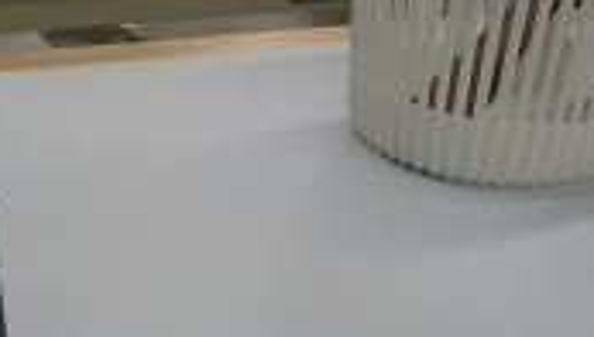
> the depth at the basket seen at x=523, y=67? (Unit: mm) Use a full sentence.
In camera coordinates, the basket seen at x=523, y=67 has a depth of 289 millimetres.
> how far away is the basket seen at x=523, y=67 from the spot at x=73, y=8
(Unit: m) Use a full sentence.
The real-world distance between the spot at x=73, y=8 and the basket seen at x=523, y=67 is approximately 1.280 metres.
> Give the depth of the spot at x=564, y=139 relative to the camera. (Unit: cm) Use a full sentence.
From the viewpoint of this photo, the spot at x=564, y=139 is 30.6 centimetres away.
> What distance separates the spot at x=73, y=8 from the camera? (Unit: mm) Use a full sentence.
The spot at x=73, y=8 lies at roughly 1429 millimetres from the camera.
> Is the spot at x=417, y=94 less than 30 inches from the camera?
Yes
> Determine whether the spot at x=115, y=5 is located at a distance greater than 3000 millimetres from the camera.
No
